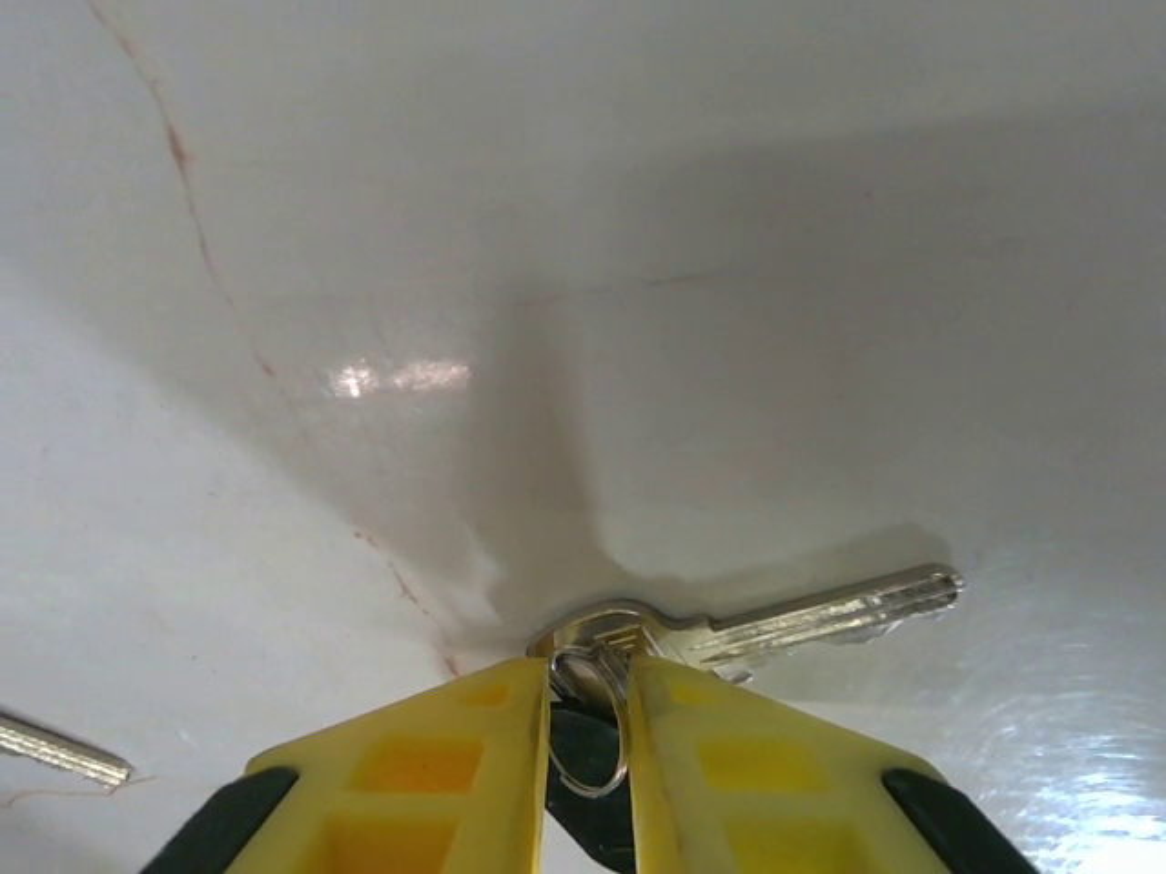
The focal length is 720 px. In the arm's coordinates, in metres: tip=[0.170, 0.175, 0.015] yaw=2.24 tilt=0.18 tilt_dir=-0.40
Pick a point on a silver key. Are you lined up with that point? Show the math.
Silver key: pixel (851, 614)
Spot straight below the gripper: (589, 692)
Error right in the picture ≈ 0.031 m
Error up in the picture ≈ 0.015 m
Picture right, in the arm's axes = (cos(yaw), sin(yaw)) = (cos(2.24), sin(2.24)) = (-0.620, 0.784)
Picture up, in the arm's axes = (-sin(yaw), cos(yaw)) = (-0.784, -0.620)
Move = error right * picture right + error up * picture up = 0.031 * (-0.620, 0.784) + 0.015 * (-0.784, -0.620) = (-0.031, 0.015) m
New position = tip + move = (0.170, 0.175) + (-0.031, 0.015) = (0.139, 0.190) m
Distance to move = sqrt((-0.031)^2 + 0.015^2) = 0.034 m
Lined up (within 0.02 m)? 0.034 >= 0.02, so no
